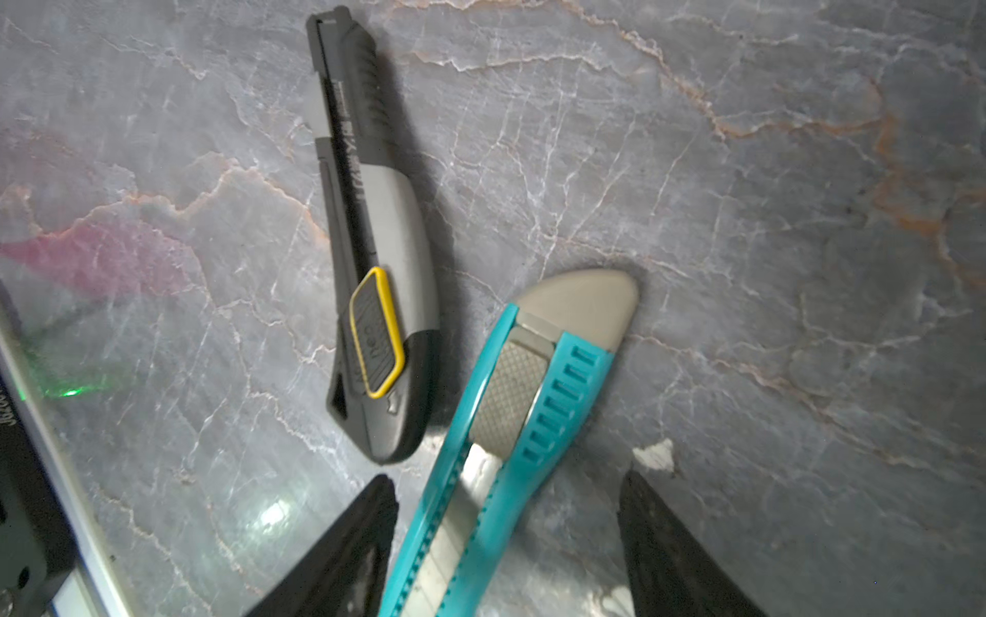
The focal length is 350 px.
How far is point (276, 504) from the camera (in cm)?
13.6
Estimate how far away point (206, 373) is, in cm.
15.2
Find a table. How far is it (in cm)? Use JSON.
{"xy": [747, 214], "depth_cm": 9.6}
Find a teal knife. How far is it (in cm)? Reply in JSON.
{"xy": [514, 417], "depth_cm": 9.6}
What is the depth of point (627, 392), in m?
0.102
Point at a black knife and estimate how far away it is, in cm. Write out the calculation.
Pixel: (382, 251)
Endpoints: (363, 28), (389, 463)
Apparent span = sqrt((389 - 363)**2 + (463 - 28)**2) = 436 px
Real span ~ 14.0 cm
Depth = focal length * real span / apparent span = 350 * 14.0 / 436 = 11.2 cm
